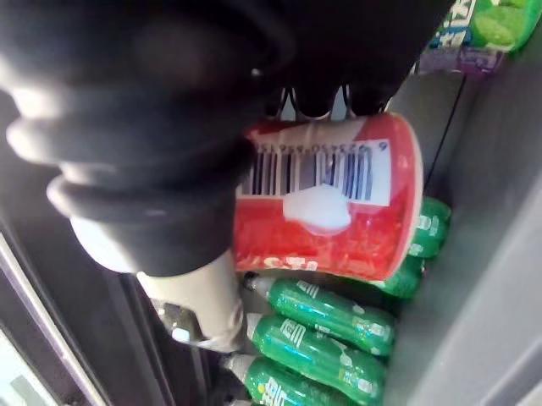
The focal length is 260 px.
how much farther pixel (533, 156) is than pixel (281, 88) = 2.4 centimeters
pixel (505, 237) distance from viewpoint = 12.7 centimeters
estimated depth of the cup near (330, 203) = 8.7 centimeters
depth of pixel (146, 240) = 6.2 centimeters
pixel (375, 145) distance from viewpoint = 8.7 centimeters
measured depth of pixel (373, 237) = 8.5 centimeters
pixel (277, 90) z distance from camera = 9.9 centimeters
